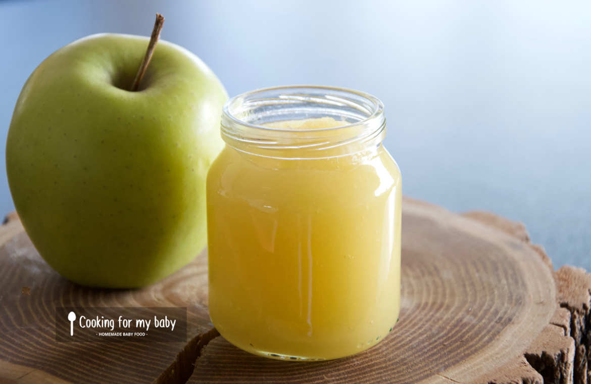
the glass jar width across = 6 centimeters
the glass jar longest visible dimension = 8 centimeters
the apple stem length estimate = 3 centimeters
camera range to the glass jar = 29 centimeters
required jaw opening for the green apple = 8 centimeters
camera-to-green apple distance = 32 centimeters
